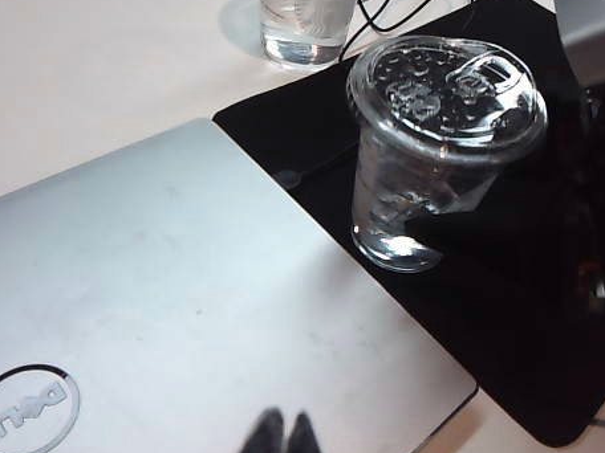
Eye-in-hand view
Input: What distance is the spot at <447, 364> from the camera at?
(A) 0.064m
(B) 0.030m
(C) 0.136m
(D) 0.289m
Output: D
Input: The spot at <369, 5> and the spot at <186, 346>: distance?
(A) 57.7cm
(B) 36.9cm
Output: B
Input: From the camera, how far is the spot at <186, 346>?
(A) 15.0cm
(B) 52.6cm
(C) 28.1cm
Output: C
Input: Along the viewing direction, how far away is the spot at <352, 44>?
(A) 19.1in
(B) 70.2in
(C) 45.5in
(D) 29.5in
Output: A
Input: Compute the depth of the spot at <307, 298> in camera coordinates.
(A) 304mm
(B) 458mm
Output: A
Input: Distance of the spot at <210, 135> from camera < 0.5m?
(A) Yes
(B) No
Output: A
